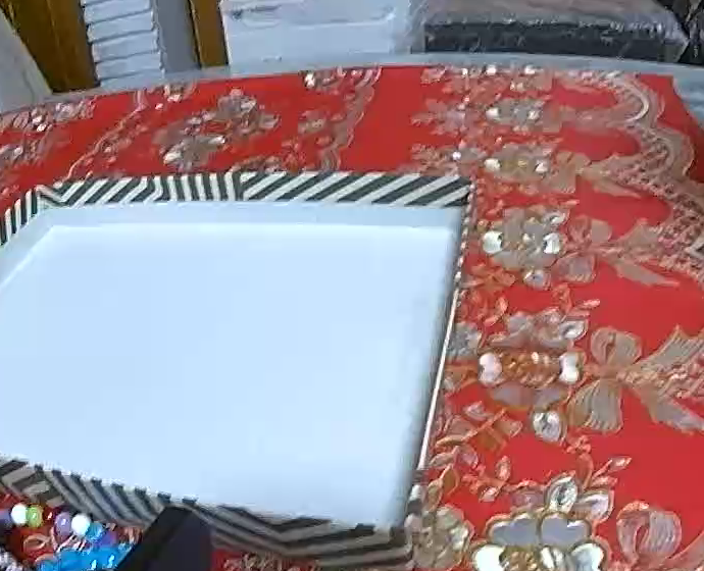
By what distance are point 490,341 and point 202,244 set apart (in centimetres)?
19.6

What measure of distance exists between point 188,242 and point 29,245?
0.143 m

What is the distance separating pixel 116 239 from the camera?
41.6 cm

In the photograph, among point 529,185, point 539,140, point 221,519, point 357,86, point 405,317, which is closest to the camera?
point 221,519

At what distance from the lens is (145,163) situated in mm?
527

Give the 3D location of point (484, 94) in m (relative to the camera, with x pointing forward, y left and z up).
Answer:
(0.557, -0.118, 0.180)

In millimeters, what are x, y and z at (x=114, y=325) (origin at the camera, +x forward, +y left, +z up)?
(339, 136, -21)

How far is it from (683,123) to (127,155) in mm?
498

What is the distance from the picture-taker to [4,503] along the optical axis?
251 mm

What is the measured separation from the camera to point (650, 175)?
0.408 meters

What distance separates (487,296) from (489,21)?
0.497 m

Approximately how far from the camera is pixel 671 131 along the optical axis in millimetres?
465

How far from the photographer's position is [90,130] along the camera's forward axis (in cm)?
63.0

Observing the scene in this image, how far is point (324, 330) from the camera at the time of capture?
311 mm

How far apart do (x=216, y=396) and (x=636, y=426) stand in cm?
18.9

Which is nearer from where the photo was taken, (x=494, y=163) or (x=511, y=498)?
(x=511, y=498)

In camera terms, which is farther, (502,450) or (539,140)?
(539,140)

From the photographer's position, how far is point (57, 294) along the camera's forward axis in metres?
0.374

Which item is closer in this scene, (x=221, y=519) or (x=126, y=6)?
(x=221, y=519)

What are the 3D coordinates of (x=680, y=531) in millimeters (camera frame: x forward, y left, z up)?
(196, -120, -92)

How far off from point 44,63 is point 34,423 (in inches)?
47.94

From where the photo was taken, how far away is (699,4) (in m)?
0.683

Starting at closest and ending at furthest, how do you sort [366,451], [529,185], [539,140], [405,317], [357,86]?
[366,451], [405,317], [529,185], [539,140], [357,86]
